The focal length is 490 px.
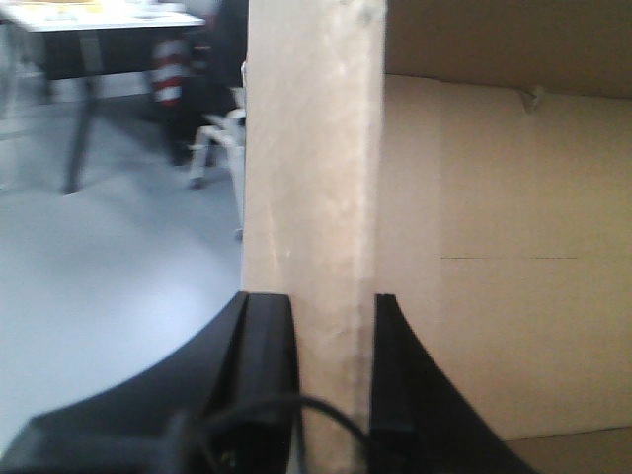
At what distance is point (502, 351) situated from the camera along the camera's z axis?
35.2cm

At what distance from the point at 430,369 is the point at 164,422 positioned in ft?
0.15

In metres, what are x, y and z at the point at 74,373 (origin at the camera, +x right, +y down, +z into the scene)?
(-0.646, 0.456, 1.403)

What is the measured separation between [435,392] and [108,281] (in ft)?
5.96

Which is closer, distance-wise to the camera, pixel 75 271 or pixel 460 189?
pixel 460 189

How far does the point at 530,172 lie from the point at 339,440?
0.34 m

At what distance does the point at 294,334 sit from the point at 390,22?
0.18m

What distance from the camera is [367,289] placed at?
0.08m

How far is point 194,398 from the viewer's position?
68 mm

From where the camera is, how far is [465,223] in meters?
0.35

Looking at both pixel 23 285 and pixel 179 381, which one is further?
pixel 23 285

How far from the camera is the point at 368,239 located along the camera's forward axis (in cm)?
7.9

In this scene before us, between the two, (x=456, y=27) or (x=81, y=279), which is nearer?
(x=456, y=27)

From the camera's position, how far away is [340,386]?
0.260ft

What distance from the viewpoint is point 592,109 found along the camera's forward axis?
383 mm

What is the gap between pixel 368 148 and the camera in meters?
0.08

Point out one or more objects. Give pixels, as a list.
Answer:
- white-topped desk (100,22)

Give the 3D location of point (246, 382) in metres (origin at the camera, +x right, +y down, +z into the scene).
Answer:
(-0.009, 0.028, 0.082)
